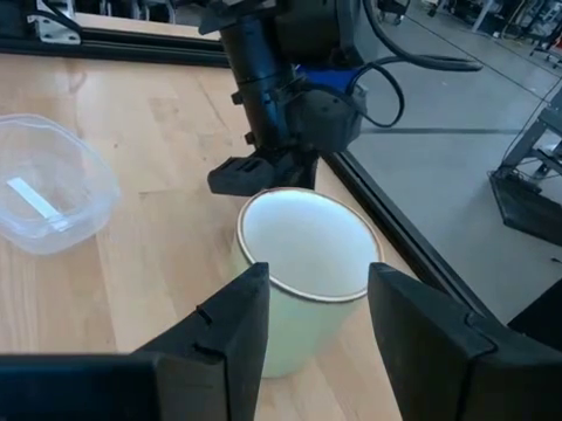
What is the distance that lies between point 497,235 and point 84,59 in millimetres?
2150

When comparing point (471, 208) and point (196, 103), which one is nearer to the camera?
point (196, 103)

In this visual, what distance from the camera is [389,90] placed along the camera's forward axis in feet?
10.724

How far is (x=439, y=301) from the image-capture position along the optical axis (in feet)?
0.258

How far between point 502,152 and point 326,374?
10.506 ft

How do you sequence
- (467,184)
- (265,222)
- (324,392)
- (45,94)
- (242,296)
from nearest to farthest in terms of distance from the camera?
(242,296) → (265,222) → (324,392) → (45,94) → (467,184)

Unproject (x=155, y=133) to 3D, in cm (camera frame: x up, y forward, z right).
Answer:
(9.5, 46.8, -15.6)

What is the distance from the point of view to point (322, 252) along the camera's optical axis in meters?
0.233

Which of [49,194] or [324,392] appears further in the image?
[49,194]

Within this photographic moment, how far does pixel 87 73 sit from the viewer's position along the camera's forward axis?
53.0 centimetres

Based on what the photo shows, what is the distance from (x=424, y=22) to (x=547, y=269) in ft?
14.719

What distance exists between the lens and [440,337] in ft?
0.218

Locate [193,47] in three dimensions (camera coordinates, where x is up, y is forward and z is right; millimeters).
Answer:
(281, 650, -150)

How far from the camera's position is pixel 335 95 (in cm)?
33.0

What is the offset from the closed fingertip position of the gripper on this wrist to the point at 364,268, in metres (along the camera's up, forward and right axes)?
(-0.016, 0.118, 0.040)

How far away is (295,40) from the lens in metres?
0.292

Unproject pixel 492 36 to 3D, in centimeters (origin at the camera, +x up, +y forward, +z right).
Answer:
(246.2, 532.7, 299.1)

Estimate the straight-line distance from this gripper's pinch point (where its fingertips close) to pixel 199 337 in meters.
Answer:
0.052

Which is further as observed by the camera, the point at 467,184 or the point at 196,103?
the point at 467,184

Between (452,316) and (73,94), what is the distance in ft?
1.767

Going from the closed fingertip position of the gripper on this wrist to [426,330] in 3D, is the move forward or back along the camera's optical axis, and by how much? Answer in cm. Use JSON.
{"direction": "back", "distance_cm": 3.8}

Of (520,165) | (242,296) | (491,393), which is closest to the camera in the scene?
(491,393)

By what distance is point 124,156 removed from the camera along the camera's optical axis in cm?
42.2

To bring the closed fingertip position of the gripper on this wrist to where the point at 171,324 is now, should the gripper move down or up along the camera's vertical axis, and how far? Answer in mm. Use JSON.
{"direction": "down", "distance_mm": 69}

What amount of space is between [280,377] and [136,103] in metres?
0.400

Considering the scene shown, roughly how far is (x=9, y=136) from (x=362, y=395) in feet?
1.286

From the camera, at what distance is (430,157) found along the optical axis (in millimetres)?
2551
